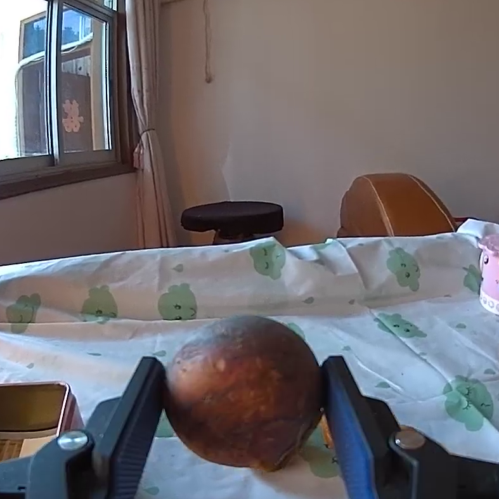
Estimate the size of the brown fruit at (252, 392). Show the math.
Actual size ≈ 4.4 cm
Edges: (167, 380), (322, 402)
Apparent size = √((322 - 167)² + (402 - 380)²) = 157 px
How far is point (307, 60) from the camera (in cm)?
228.0
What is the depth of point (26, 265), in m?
0.459
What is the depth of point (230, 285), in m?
0.451
